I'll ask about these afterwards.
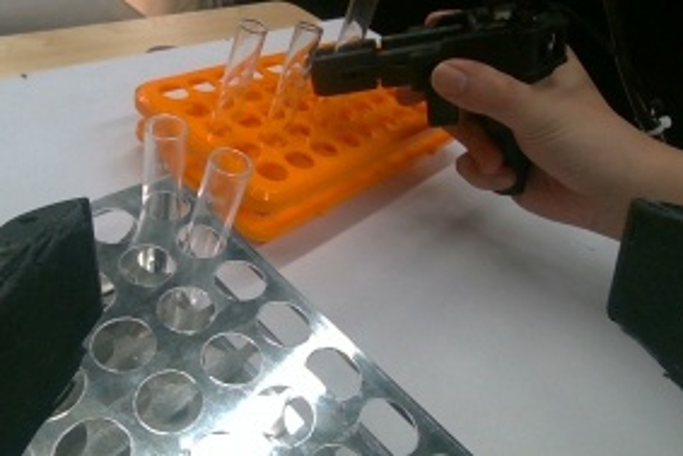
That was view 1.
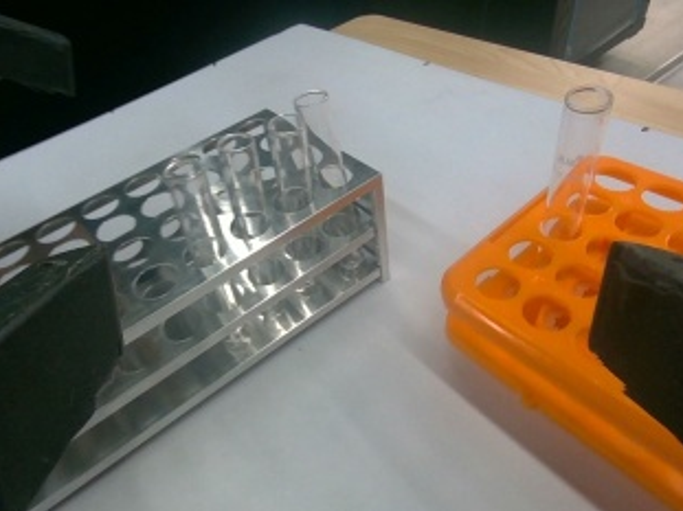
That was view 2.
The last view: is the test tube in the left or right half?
right
